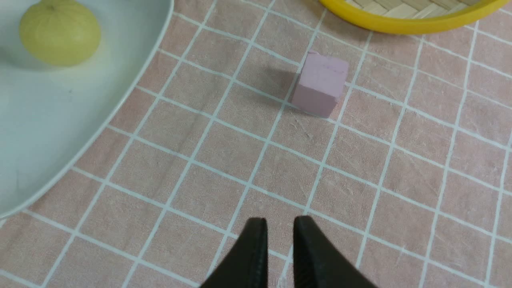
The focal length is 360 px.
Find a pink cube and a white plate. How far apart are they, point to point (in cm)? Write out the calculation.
Pink cube: pixel (319, 89), depth ≈ 27.5 cm
White plate: pixel (61, 103), depth ≈ 28.2 cm
Gap in the image plane ≈ 19.9 cm
Depth gap = 28.2 - 27.5 = 0.7 cm
Total distance = √(gap in the image plane² + depth gap²) = √(19.9² + 0.7²) = 19.9 cm
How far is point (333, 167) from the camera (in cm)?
29.0
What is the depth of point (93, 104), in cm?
28.4
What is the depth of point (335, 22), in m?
0.35
